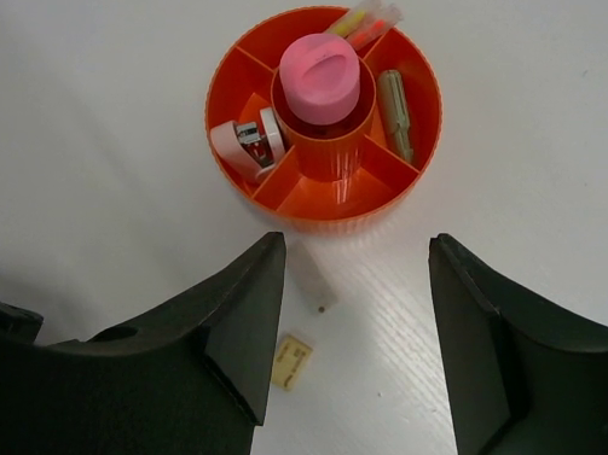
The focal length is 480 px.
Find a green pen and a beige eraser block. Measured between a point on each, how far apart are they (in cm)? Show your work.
Green pen: pixel (395, 114), depth ≈ 34.5 cm
Beige eraser block: pixel (290, 362), depth ≈ 33.7 cm
Difference in the image plane ≈ 19.3 cm
Depth difference = 34.5 - 33.7 = 0.8 cm
Distance = √(difference in the image plane² + depth difference²) = √(19.3² + 0.8²) = 19.3 cm
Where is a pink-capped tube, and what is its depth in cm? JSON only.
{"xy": [322, 79], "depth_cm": 24.2}
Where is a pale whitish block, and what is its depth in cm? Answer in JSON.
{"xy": [316, 274], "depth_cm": 35.9}
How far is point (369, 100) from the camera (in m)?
0.28
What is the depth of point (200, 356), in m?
0.07
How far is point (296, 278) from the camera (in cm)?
35.7
